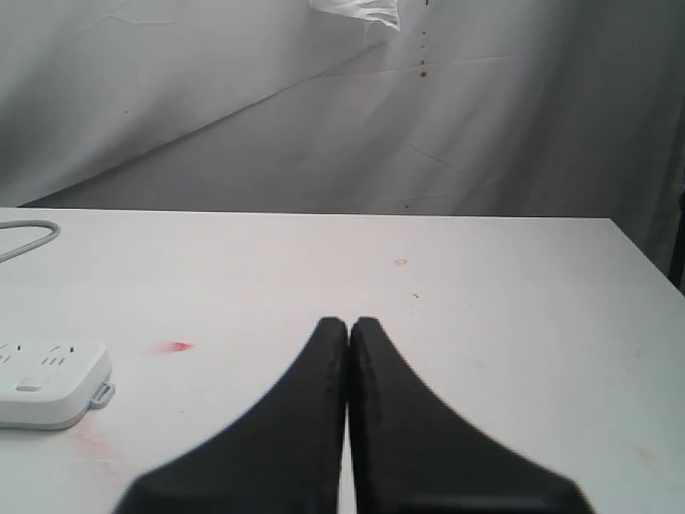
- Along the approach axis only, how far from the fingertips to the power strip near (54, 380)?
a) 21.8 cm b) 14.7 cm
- a
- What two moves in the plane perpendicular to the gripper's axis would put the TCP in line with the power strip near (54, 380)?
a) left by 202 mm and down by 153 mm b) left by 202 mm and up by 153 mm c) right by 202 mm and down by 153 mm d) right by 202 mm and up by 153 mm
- a
